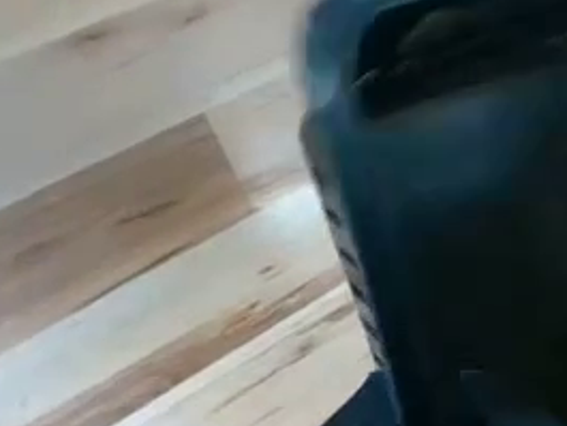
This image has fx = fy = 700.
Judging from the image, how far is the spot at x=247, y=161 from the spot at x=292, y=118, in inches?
1.0 inches.
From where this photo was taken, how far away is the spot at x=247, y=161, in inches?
11.2 inches.
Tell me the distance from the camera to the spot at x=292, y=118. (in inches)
11.5 inches.
